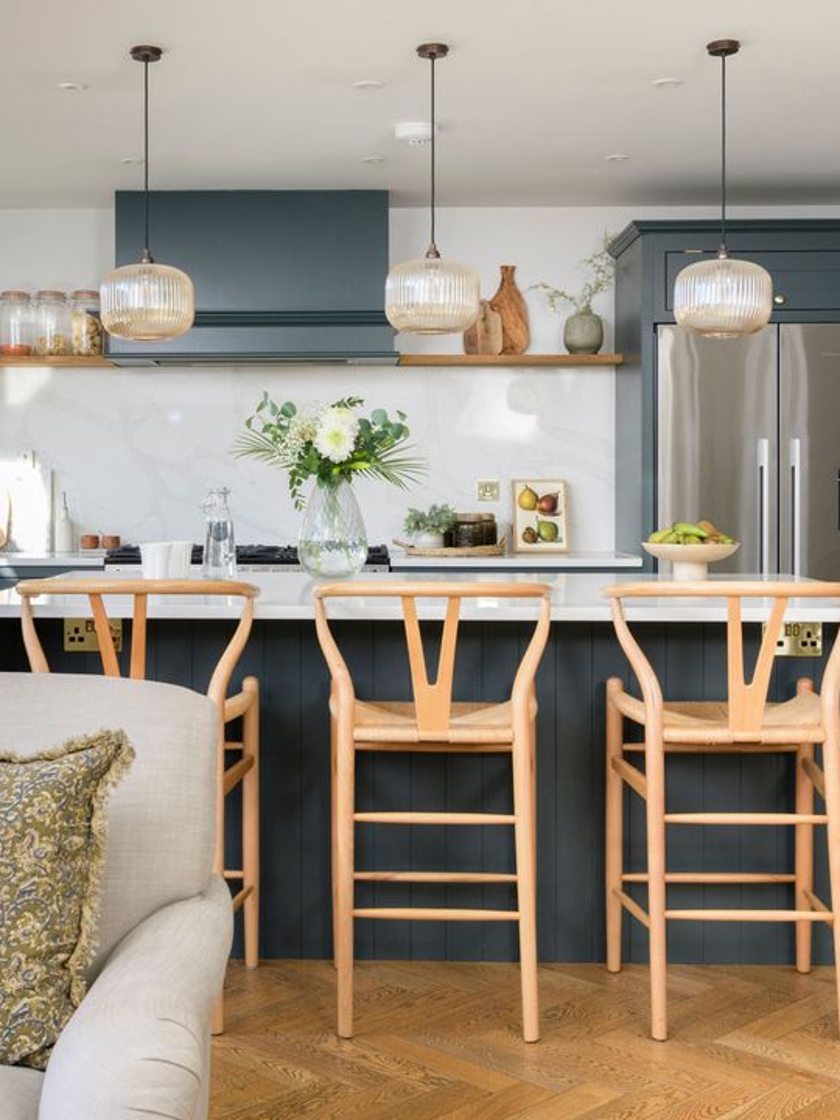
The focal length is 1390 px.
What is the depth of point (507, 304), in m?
5.922
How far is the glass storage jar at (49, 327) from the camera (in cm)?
588.7
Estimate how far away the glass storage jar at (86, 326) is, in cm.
584.0
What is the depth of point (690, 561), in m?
3.457
